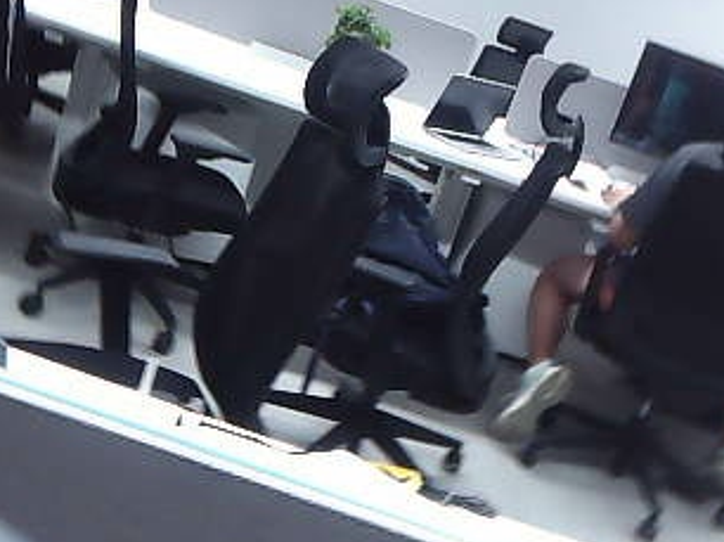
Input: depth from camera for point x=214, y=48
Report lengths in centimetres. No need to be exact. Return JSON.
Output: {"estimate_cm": 349}
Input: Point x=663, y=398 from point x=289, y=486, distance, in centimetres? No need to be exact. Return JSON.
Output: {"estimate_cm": 288}
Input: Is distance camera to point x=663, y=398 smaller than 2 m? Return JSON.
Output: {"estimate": false}
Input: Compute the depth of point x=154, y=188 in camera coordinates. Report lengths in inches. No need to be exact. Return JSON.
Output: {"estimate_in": 119}
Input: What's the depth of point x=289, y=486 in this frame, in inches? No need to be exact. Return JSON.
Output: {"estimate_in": 17}
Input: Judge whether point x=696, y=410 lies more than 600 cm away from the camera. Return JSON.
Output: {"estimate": false}
